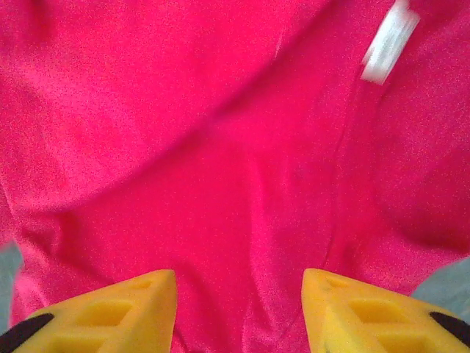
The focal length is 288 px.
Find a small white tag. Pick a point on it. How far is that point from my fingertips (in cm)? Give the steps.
Where the fingertips would meet: at (239, 282), depth ≈ 9.3 cm
Small white tag: at (387, 40), depth ≈ 13.5 cm
Forward = object depth − fingertip depth = 13.5 − 9.3 = 4.2 cm
Right of the fingertips ≈ 7.1 cm
Down from the fingertips ≈ -9.9 cm
Total distance = √(forward² + right² + down²) = √(4.2² + 7.1² + (-9.9)²) = 12.9 cm
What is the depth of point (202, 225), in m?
0.177
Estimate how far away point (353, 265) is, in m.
0.158
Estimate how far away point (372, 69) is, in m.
0.144
